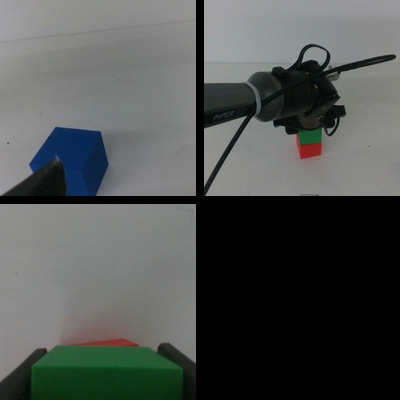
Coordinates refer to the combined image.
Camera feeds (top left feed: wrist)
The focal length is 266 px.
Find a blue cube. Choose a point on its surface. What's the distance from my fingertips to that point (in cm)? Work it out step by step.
Where the fingertips would meet: pixel (144, 179), depth: about 11.9 cm
Blue cube: pixel (70, 168), depth: about 22.3 cm
Ahead = object depth - fingertip depth = 22.3 - 11.9 = 10.4 cm
Right of the fingertips: about -5.5 cm
Down from the fingertips: about 1.9 cm
Total distance = sqrt(ahead^2 + right^2 + down^2) = sqrt(10.4^2 + (-5.5)^2 + 1.9^2) = 11.9 cm
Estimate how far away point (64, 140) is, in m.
0.250
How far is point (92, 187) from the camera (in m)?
0.246
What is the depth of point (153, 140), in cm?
30.8
